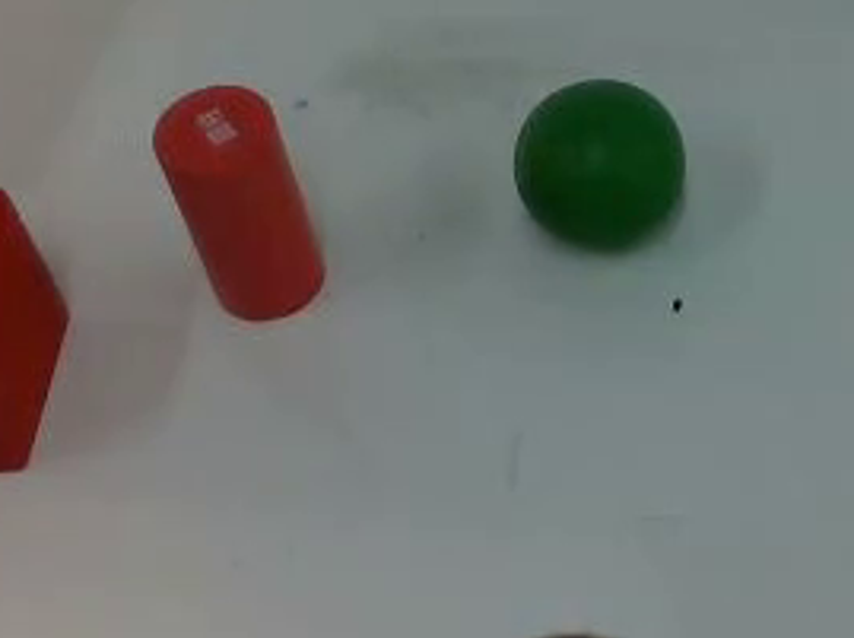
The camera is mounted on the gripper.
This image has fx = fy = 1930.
Facing the camera, which way do I nudge the red cylinder seen at 217,141 so it gets nearer the green ball, my left or right?
(A) right
(B) left
(B) left
If this image were mirrored top-to-bottom, would the green ball then be to the right or left of the red cylinder seen at 217,141?
(A) right
(B) left
(A) right
